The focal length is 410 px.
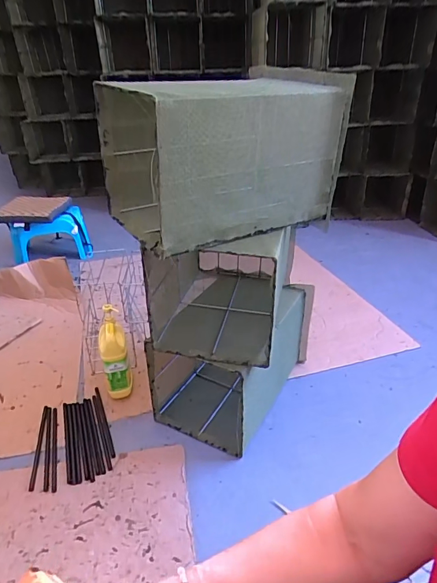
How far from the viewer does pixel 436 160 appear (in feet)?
7.22

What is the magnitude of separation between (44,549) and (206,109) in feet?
2.88

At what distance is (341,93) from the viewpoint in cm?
79.3

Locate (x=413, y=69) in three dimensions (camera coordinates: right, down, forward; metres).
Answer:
(0.999, -1.138, 2.099)

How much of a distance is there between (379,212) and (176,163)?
2056mm

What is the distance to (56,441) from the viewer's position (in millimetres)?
1046

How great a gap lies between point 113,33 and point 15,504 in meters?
1.92

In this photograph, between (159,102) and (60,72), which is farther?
(60,72)

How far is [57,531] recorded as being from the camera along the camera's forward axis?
2.783ft

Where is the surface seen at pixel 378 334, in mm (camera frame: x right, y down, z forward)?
(551, 148, 1413)

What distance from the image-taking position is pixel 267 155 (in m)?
0.76

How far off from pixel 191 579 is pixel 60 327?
1.22 m

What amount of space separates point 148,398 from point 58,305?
2.072 feet

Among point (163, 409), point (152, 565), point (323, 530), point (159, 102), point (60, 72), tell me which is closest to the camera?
point (323, 530)

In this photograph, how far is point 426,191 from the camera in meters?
2.25

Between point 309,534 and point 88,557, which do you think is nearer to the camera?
point 309,534

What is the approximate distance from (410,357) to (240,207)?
0.88 metres

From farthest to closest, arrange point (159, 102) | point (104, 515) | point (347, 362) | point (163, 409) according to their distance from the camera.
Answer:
1. point (347, 362)
2. point (163, 409)
3. point (104, 515)
4. point (159, 102)

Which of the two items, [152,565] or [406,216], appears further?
[406,216]

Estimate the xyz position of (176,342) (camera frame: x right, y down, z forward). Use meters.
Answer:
(-0.107, 0.128, 1.035)

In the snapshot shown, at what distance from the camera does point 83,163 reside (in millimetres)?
2617

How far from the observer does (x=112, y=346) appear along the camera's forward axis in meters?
1.07

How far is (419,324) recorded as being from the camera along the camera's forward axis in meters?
1.48
